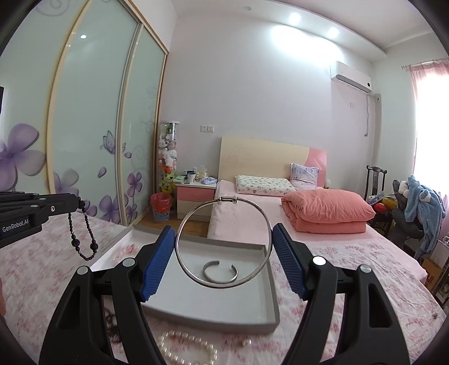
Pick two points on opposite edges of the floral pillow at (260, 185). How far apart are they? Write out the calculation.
Actual size ≈ 67.2 cm
Edges: (235, 184), (295, 188)
Size in the image = √((295 - 235)² + (188 - 184)²) = 60 px
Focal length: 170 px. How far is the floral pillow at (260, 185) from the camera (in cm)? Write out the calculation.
Depth = focal length × actual size / size in the image = 170 × 67.2 / 60 = 190.4 cm
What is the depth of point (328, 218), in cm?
101.3
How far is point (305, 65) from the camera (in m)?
1.935
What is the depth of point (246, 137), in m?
2.204
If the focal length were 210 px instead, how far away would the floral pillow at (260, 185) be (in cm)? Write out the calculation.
Depth = focal length × actual size / size in the image = 210 × 67.2 / 60 = 235.2 cm
